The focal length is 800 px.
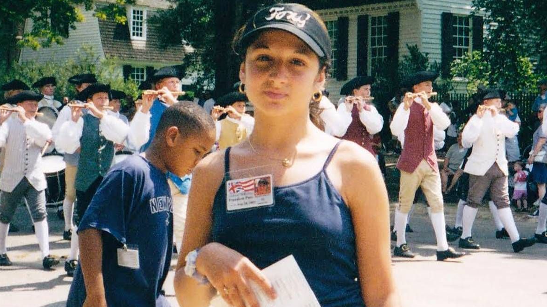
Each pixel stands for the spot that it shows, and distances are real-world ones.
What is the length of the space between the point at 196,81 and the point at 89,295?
92.3ft

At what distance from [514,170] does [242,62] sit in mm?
13325

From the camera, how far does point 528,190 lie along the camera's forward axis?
14.8m

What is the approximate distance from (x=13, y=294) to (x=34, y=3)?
48.1ft

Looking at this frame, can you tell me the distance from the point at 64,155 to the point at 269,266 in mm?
8656

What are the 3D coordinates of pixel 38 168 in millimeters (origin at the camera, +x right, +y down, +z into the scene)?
(-2814, 181, 9517)

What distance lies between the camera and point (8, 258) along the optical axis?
9.66 meters

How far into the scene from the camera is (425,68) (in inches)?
834

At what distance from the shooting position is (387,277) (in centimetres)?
218

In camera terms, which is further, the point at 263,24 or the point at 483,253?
the point at 483,253

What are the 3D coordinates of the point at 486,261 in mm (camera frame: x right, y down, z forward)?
(2628, 1330, 9861)

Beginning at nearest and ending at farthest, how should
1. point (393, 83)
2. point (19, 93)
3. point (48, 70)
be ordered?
point (19, 93), point (393, 83), point (48, 70)

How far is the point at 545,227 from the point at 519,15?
9.83 metres

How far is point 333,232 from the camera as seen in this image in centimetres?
209

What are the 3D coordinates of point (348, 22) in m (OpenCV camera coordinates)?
(2.54, -4.45, 27.19)

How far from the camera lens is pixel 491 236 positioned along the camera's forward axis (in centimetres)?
1213

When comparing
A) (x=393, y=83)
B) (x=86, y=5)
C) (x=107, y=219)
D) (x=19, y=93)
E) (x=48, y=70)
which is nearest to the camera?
(x=107, y=219)

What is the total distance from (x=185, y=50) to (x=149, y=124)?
1562 inches

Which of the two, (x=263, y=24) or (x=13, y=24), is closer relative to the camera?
(x=263, y=24)

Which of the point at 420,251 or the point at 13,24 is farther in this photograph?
the point at 13,24

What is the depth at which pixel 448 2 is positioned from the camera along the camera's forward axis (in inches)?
996

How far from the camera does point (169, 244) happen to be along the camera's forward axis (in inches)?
147

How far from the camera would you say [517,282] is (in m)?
8.54
